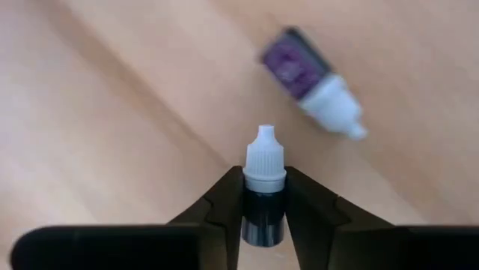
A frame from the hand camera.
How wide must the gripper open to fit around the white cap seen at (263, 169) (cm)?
1.4 centimeters
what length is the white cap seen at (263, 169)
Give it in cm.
2.5 centimeters
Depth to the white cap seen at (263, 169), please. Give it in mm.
91 millimeters
